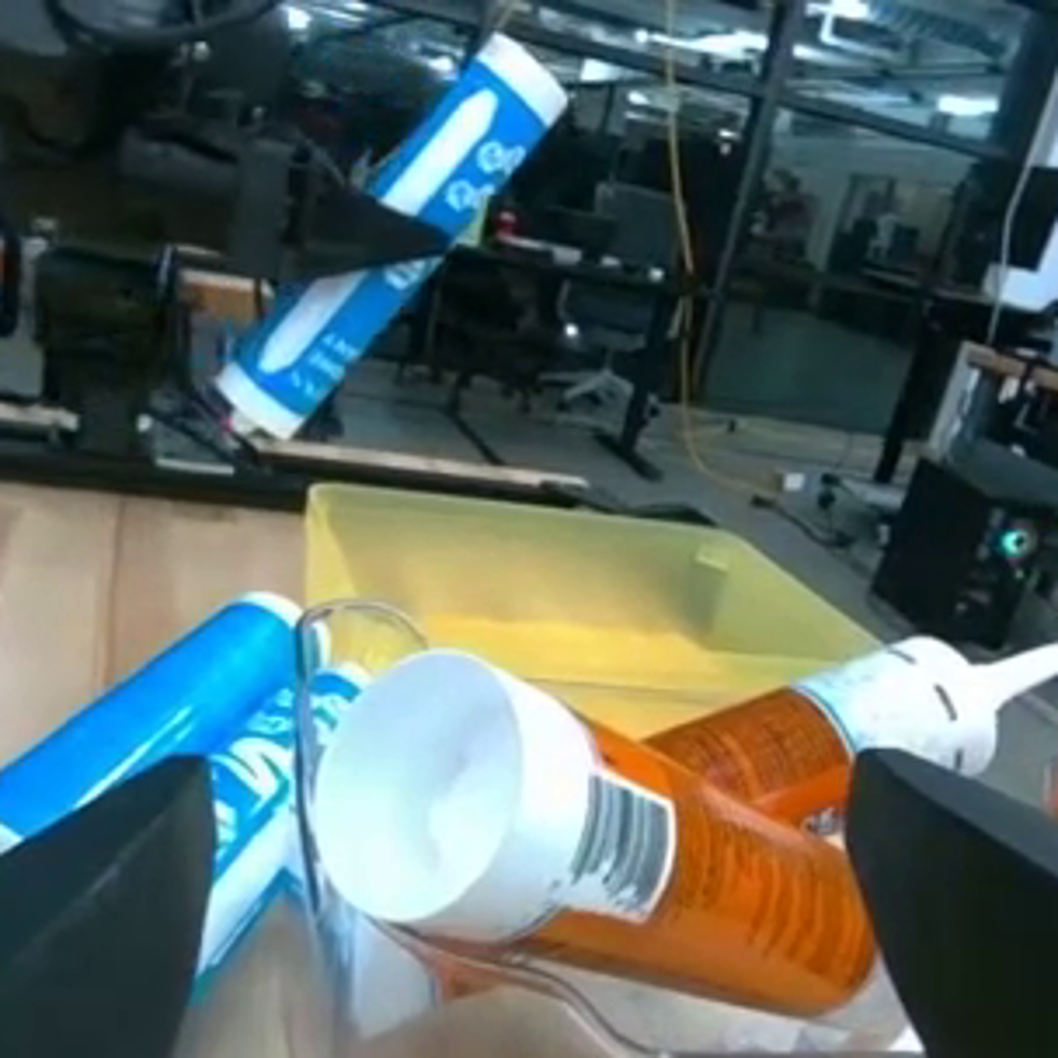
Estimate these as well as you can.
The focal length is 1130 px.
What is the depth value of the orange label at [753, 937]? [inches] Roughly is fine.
9

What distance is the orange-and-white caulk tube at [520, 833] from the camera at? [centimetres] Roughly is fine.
18

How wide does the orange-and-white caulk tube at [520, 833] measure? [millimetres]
45

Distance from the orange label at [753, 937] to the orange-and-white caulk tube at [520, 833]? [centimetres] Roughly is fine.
7

